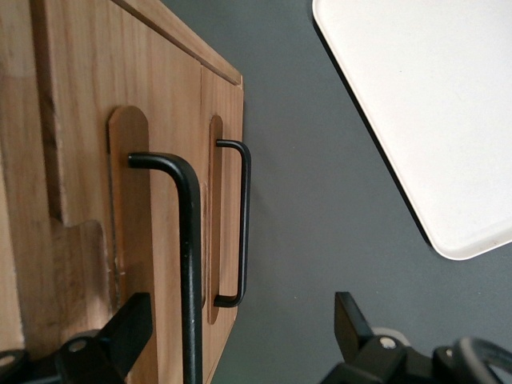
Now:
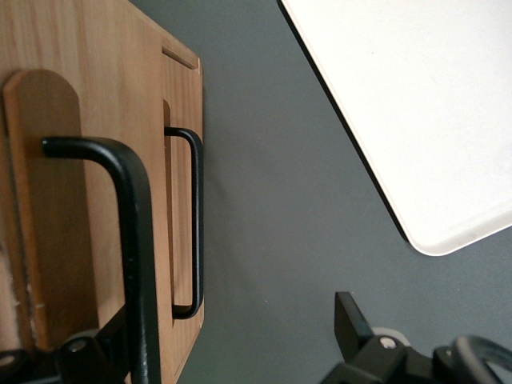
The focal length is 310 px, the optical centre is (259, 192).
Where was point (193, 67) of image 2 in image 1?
[236, 84]
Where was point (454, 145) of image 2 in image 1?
[476, 156]
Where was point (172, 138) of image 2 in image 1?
[223, 149]
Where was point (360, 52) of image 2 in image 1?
[389, 70]
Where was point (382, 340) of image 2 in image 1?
on the gripper
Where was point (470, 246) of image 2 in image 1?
[492, 252]
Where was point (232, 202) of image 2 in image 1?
[266, 205]
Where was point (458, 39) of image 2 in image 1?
[481, 59]
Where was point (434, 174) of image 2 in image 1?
[456, 183]
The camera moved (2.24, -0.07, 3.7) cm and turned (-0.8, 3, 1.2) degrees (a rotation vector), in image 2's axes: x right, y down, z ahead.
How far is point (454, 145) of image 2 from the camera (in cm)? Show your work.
In image 1: (476, 156)
Lens distortion: small
With the camera's turn undone = (476, 156) rotated by (0.8, -3, -1.2) degrees = (452, 149)
Shift in y = 149 − 145 = 4 px, too small to triangulate
Depth ≈ 34.9 cm
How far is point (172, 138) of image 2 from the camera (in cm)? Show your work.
In image 1: (223, 149)
Lens distortion: small
With the camera's turn undone = (223, 149) rotated by (0.8, -3, -1.2) degrees = (205, 145)
Shift in x = 205 − 172 = 33 px
Pixels from centre = 205 − 259 = -54 px
Depth = (focal length × move right − pixels from centre × move ahead) ÷ shift = (310 × 2.24 − (-54) × 3.7) ÷ 33 = (694.4 − (-199.8)) ÷ 33 = 894.2 ÷ 33 = 27.1 cm
